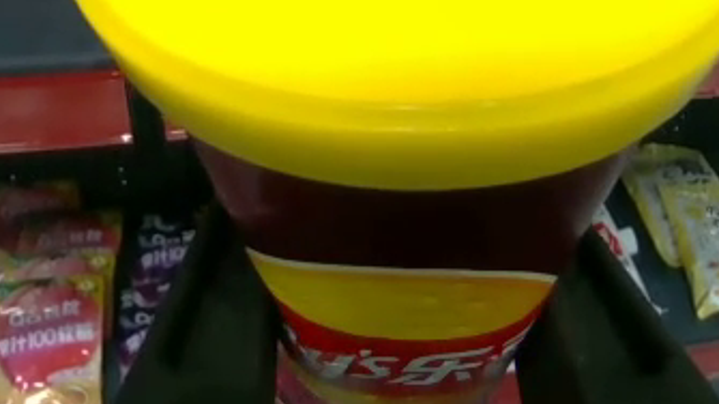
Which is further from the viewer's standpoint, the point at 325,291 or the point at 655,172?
the point at 655,172

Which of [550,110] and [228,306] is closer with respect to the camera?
[550,110]

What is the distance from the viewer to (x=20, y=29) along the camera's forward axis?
38.2 centimetres

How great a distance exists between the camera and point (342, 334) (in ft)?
0.255

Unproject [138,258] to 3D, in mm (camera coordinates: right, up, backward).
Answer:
(-244, -64, -762)

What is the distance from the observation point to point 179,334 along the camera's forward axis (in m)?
0.077

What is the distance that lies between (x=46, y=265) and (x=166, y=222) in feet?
0.447

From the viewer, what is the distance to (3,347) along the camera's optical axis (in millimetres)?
661

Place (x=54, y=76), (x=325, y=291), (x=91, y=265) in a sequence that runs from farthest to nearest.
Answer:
(x=91, y=265) → (x=54, y=76) → (x=325, y=291)

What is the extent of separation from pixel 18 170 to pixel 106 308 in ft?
0.677

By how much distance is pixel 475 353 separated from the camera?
0.083 meters

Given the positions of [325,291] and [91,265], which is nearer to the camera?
[325,291]

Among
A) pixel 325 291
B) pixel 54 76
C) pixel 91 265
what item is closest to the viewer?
pixel 325 291

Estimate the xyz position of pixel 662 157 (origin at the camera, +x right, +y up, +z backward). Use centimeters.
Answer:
(40.0, 5.8, -93.4)

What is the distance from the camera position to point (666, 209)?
86.5 cm

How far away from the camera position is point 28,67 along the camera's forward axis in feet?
1.174

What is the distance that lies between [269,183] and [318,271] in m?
0.014

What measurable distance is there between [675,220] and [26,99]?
2.442ft

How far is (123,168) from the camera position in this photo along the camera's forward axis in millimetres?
791

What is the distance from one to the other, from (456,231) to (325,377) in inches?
1.47

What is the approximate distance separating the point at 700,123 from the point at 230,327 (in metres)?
0.994

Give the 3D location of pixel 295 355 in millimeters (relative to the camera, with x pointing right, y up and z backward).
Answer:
(-8, -20, -91)

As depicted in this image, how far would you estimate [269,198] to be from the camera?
60 millimetres
